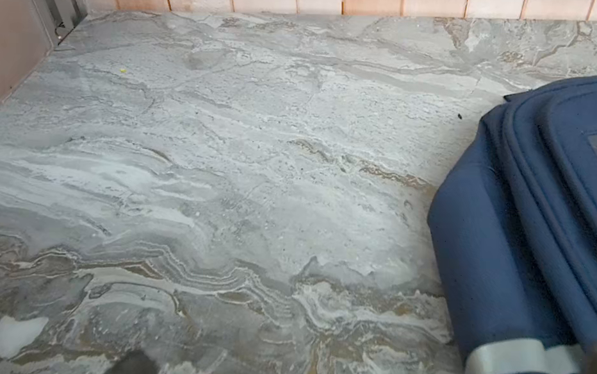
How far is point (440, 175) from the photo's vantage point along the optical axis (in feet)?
0.870

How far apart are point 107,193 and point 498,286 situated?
0.726ft

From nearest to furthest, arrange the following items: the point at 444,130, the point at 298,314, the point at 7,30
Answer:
1. the point at 298,314
2. the point at 444,130
3. the point at 7,30

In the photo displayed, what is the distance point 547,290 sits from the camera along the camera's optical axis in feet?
0.552

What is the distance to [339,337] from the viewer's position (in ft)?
0.683

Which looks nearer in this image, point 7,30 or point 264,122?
point 264,122

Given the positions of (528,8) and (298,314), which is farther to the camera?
(528,8)

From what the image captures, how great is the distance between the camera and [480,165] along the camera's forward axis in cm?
21.3

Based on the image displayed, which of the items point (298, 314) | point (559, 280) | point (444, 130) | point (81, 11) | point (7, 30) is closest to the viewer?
point (559, 280)

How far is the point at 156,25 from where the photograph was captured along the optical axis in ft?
1.351

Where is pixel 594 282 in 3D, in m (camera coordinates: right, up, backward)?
(0.115, -0.035, -0.157)

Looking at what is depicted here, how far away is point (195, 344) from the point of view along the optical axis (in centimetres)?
21.4

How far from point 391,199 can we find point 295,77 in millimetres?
140

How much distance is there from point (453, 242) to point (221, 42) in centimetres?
27.7

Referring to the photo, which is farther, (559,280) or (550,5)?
(550,5)

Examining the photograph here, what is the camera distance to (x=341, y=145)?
0.948ft

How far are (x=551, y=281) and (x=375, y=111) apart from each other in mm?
175

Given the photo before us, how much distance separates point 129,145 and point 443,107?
21.9cm

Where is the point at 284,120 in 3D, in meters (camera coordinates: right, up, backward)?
(-0.009, 0.046, -0.310)

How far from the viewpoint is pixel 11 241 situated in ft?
0.852

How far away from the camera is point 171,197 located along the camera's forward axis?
0.270 m

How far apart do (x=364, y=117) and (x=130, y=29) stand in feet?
0.796

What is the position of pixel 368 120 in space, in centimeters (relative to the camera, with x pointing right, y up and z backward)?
(5.2, 4.6, -30.4)
